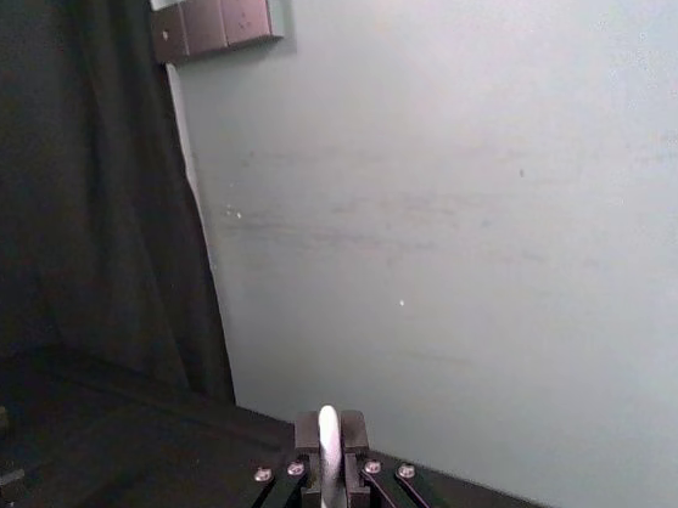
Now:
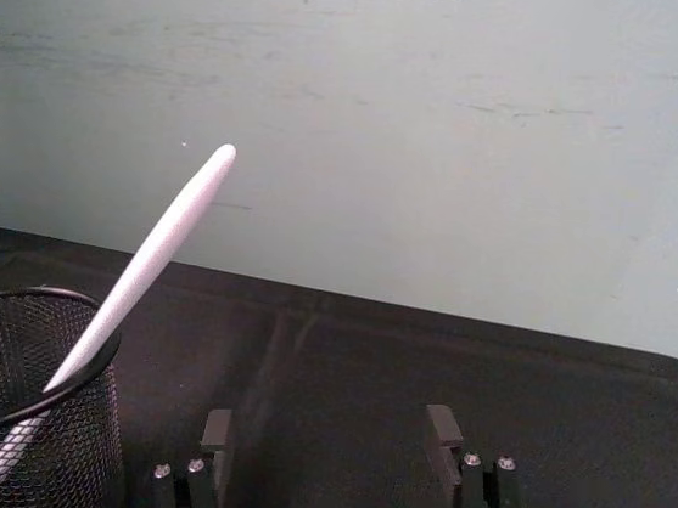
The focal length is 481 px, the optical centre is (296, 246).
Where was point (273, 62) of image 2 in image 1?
[490, 229]
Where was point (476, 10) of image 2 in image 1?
out of view
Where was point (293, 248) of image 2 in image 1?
[522, 405]
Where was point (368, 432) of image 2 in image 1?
out of view
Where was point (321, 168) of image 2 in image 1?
[550, 328]
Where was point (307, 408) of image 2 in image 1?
out of view
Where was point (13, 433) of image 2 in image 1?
out of view
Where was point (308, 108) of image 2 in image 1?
[531, 271]
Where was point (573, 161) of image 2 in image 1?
out of view
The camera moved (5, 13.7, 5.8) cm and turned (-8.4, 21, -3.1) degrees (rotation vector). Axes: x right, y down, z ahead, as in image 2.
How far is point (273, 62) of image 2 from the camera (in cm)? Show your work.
In image 1: (490, 229)
Lens distortion: small
Corrected for the turn = (490, 229) rotated by (8.4, -21, 3.1) degrees = (308, 166)
Disparity in y = 166 − 62 = 104 px
Pixels from centre = 166 − 246 = -80 px
Depth = (focal length × move down − pixels from centre × move ahead) / disparity = (481 × 13.7 − (-80) × 5.8) / 104 = (6589.7 − (-464)) / 104 = 7053.7 / 104 = 67.8 cm
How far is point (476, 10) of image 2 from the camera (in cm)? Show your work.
In image 1: out of view, so can't triangulate
Depth ≈ 58.1 cm
